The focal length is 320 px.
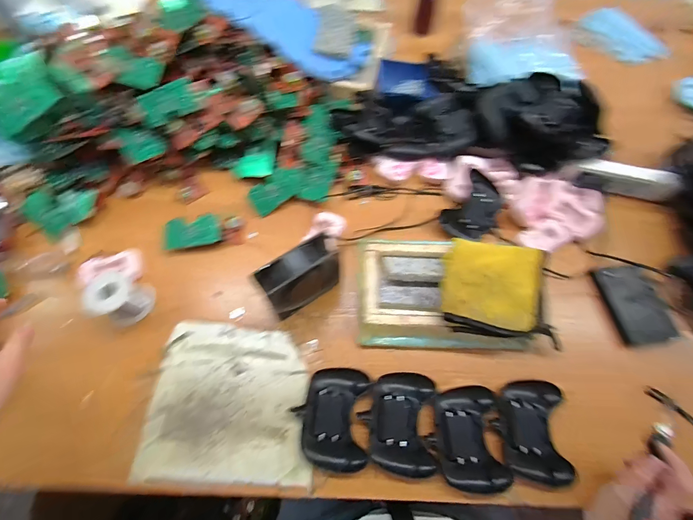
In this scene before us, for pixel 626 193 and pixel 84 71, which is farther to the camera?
pixel 626 193

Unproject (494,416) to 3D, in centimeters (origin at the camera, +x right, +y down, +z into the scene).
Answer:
(20.1, 21.3, 42.9)

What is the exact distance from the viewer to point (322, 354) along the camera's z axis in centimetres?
47.1

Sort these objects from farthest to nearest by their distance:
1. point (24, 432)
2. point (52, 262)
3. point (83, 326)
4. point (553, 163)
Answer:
point (553, 163), point (52, 262), point (83, 326), point (24, 432)

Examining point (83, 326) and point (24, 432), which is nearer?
point (24, 432)

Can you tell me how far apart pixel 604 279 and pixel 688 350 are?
0.15m

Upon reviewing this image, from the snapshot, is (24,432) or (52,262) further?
(52,262)

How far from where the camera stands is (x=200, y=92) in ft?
1.79

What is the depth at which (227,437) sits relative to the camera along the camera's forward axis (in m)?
0.42

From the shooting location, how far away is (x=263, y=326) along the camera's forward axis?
49.0cm

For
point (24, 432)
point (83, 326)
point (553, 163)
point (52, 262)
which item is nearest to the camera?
point (24, 432)

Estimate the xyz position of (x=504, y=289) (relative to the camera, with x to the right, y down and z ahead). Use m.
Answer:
(0.230, 0.042, 0.458)

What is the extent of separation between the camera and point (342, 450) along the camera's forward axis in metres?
0.41

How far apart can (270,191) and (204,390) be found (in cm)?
33.4

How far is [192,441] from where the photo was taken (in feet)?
1.38

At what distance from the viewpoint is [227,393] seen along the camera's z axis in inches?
17.65

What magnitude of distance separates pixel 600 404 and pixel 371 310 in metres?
0.44

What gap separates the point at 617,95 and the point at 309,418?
1.24m

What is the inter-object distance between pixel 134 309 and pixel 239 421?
0.741 feet

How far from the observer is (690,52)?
0.86 metres

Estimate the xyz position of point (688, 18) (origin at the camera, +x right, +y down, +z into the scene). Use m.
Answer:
(0.908, -0.642, 0.835)

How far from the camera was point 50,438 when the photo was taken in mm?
415

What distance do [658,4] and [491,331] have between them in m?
1.13
